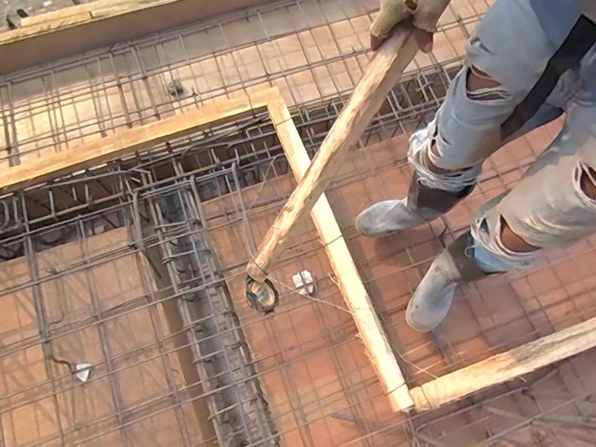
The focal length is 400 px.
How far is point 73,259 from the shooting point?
1.280 m

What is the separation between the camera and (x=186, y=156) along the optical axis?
1.357 m

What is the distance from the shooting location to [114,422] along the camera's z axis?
116.1 centimetres

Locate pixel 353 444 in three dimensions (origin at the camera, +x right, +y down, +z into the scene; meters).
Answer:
(0.154, 0.616, 1.123)

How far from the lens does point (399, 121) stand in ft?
4.827

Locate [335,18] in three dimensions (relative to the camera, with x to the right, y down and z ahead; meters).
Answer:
(0.147, -0.810, 1.592)

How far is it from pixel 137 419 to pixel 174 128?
2.882ft

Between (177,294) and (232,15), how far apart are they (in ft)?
3.517

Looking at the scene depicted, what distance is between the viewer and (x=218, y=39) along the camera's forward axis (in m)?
1.535

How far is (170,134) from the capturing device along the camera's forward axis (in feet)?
4.328

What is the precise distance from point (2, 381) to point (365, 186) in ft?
4.134

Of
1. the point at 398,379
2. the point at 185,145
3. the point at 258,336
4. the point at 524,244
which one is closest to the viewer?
the point at 524,244

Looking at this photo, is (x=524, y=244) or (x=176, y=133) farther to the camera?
(x=176, y=133)

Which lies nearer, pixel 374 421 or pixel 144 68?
pixel 374 421

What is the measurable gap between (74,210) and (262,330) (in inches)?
27.45

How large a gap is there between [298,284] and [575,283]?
911 millimetres

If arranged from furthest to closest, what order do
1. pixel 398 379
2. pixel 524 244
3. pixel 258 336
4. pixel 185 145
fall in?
pixel 185 145 > pixel 258 336 > pixel 398 379 > pixel 524 244

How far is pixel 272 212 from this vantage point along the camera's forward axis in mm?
1356

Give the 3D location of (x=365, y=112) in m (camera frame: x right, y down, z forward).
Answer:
(0.110, -0.181, 0.655)

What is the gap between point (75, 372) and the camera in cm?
119.0

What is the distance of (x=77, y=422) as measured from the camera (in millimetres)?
1147

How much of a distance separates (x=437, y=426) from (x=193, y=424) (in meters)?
0.686

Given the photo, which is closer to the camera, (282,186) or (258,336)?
(258,336)
